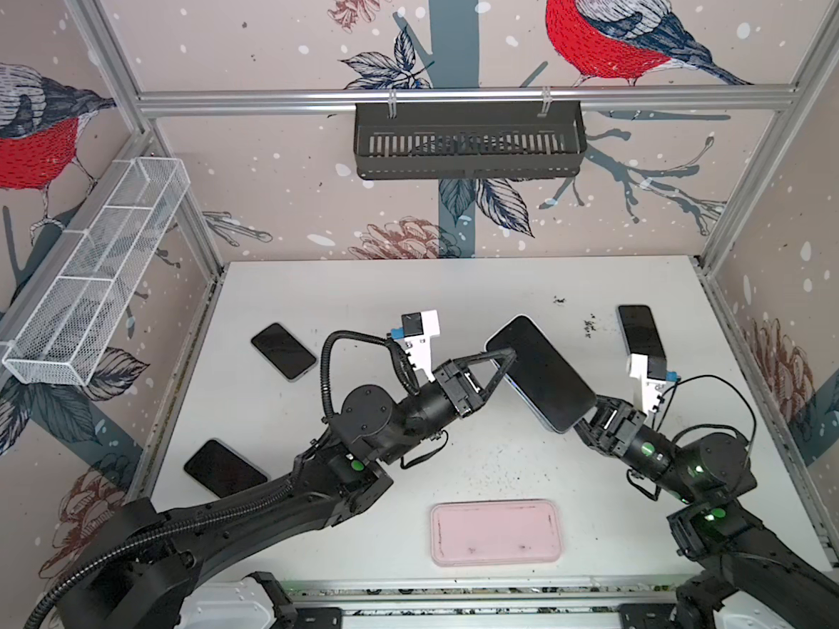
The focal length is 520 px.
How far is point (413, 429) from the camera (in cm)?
62.1
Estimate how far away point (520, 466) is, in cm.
92.2
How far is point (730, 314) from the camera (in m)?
1.211
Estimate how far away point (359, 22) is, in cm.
89.3
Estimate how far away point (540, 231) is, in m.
1.244
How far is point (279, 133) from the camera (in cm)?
104.2
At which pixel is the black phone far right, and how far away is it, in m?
(641, 334), 1.111 m
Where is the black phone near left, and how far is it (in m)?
(220, 462), 0.930 m
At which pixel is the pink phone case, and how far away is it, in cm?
(481, 531), 81.8 cm
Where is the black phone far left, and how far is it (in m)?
(280, 346), 1.094 m
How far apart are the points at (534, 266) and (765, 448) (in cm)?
59.5
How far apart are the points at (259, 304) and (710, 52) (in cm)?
103.6
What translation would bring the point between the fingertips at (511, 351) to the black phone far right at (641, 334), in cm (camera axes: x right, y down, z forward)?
34.5, 0.1, 45.6
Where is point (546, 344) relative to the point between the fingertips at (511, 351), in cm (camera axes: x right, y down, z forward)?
4.5, -0.8, 0.3
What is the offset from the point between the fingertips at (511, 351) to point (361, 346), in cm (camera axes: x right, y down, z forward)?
-18.9, -0.6, 0.2
